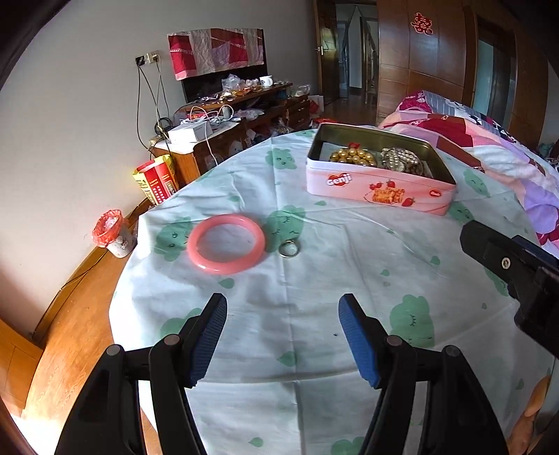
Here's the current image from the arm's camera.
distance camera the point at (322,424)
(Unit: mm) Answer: Roughly 99 millimeters.
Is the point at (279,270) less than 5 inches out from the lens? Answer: no
